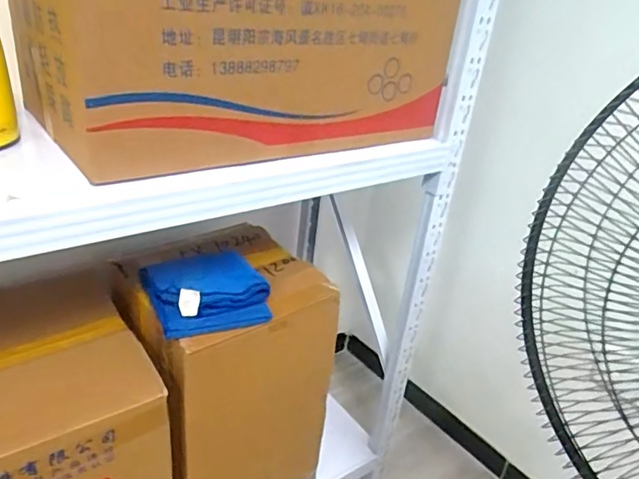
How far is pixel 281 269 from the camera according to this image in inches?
38.59

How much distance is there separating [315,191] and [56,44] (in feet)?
1.27

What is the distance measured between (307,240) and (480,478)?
2.667 feet

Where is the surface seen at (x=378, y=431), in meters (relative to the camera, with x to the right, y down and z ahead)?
(0.145, 0.478, 1.316)

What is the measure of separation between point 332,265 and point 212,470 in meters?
0.63

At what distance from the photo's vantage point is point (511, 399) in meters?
1.50

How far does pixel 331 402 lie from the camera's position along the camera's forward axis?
1450mm

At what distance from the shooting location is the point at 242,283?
0.88 meters

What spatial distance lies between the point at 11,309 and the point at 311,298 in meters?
0.56

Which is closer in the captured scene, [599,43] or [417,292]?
[417,292]

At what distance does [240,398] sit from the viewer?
975 mm

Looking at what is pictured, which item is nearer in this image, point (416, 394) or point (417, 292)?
point (417, 292)

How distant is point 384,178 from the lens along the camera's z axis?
2.788 ft

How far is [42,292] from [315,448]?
2.052 feet

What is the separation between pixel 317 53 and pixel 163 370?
23.07 inches

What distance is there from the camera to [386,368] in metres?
1.22

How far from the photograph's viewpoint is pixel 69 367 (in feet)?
2.63

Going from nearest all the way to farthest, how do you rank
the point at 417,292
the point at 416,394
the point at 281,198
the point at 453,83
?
1. the point at 281,198
2. the point at 453,83
3. the point at 417,292
4. the point at 416,394

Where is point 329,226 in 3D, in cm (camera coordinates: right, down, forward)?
(2.6, -3.3, 137.2)

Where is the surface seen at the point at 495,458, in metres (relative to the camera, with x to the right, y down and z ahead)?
(0.489, 0.609, 1.484)

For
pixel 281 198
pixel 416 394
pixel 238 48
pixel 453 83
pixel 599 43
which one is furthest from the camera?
pixel 416 394

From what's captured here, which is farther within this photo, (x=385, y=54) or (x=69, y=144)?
(x=385, y=54)

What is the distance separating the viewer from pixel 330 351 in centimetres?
100.2
